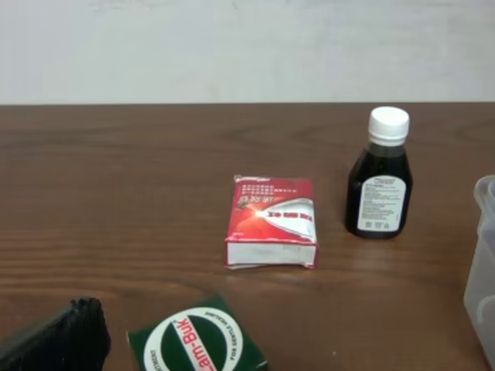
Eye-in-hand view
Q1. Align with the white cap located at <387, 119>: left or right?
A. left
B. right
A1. B

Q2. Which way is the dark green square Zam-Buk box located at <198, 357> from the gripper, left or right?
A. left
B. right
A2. A

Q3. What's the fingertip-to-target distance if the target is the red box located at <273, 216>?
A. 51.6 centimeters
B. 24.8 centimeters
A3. B

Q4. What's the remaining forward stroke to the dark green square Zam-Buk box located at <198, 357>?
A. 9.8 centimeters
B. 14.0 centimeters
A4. A

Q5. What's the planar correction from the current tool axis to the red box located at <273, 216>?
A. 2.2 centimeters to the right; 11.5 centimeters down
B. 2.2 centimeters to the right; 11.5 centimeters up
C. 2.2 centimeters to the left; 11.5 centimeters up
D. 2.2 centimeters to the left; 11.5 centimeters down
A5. D

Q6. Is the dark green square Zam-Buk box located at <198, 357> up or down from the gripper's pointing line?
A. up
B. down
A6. B

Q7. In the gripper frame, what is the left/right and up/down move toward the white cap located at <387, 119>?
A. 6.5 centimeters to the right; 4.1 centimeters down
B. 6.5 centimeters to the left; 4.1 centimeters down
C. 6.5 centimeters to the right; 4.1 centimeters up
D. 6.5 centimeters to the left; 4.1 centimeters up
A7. A

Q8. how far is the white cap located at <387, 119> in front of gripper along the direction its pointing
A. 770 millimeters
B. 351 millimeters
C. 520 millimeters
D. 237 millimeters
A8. D

